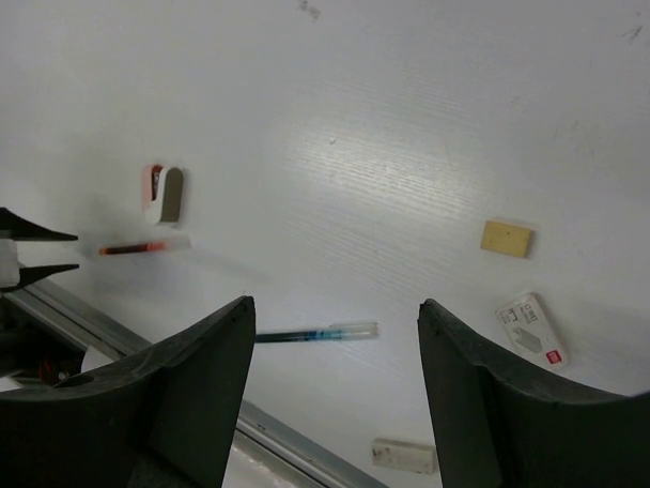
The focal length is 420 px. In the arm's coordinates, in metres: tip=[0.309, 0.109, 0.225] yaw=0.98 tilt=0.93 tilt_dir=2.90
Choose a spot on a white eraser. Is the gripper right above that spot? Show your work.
White eraser: pixel (412, 457)
Where the gripper would land: (454, 272)
Error right in the picture ≈ -0.034 m
Error up in the picture ≈ -0.159 m
Picture right, in the arm's axes = (cos(yaw), sin(yaw)) = (cos(0.98), sin(0.98)) = (0.557, 0.830)
Picture up, in the arm's axes = (-sin(yaw), cos(yaw)) = (-0.830, 0.557)
Move = error right × picture right + error up × picture up = -0.034 × (0.557, 0.830) + (-0.159) × (-0.830, 0.557) = (0.113, -0.117) m
Goal = tip + move = (0.309, 0.109) + (0.113, -0.117) = (0.422, -0.008) m
Length of the move = √(0.113² + (-0.117)²) = 0.163 m
Lined up (within 0.02 m)? 0.163 ≥ 0.02, so no
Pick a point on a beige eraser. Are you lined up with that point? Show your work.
Beige eraser: pixel (503, 238)
Where the gripper would land: (454, 272)
Error right in the picture ≈ 0.038 m
Error up in the picture ≈ 0.026 m
Picture right, in the arm's axes = (cos(yaw), sin(yaw)) = (cos(0.98), sin(0.98)) = (0.557, 0.830)
Picture up, in the arm's axes = (-sin(yaw), cos(yaw)) = (-0.830, 0.557)
Move = error right × picture right + error up × picture up = 0.038 × (0.557, 0.830) + 0.026 × (-0.830, 0.557) = (0.000, 0.046) m
Goal = tip + move = (0.309, 0.109) + (0.000, 0.046) = (0.309, 0.155) m
Length of the move = √(0.000² + 0.046²) = 0.046 m
Lined up (within 0.02 m)? 0.046 ≥ 0.02, so no
